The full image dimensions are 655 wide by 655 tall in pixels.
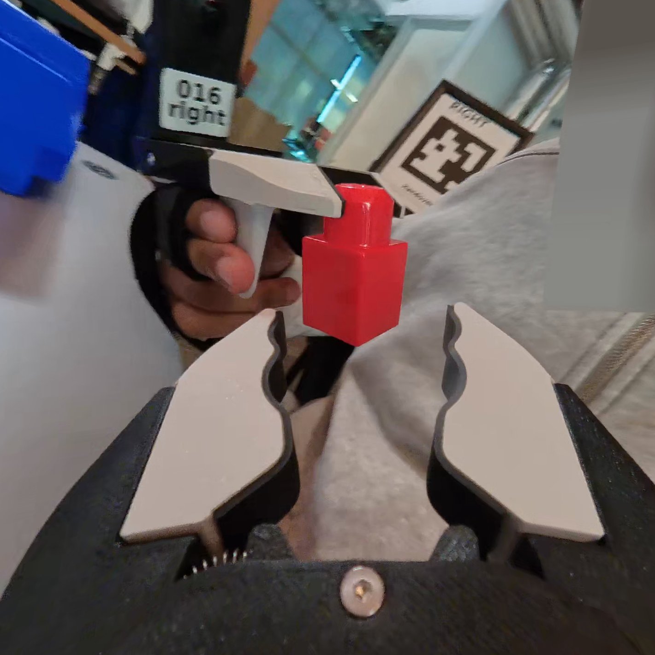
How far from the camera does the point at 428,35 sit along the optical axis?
127.41 inches

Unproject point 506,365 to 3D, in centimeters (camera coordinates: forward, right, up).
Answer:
(9.2, 4.8, -1.0)

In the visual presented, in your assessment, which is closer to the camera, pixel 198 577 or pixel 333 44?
pixel 198 577

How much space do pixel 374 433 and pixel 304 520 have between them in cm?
7.6

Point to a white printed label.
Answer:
(196, 106)

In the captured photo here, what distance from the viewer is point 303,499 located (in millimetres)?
254

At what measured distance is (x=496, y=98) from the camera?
9.332 feet

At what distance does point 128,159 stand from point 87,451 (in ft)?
6.56

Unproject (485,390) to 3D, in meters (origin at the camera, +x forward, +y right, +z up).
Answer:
(0.085, 0.039, -0.016)

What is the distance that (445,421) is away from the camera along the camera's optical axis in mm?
78

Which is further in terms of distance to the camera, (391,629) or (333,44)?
(333,44)

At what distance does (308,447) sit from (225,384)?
209 mm

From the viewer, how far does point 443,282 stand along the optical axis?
0.28 metres

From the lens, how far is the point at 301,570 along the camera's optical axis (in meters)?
0.05

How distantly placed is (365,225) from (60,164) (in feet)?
1.00

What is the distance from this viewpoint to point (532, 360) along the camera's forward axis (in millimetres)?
93

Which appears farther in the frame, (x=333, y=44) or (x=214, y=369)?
(x=333, y=44)

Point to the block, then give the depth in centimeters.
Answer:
(354, 278), 13.1 centimeters

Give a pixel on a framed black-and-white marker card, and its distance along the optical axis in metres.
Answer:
[450, 154], 0.790 metres

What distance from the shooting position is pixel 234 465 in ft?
0.24
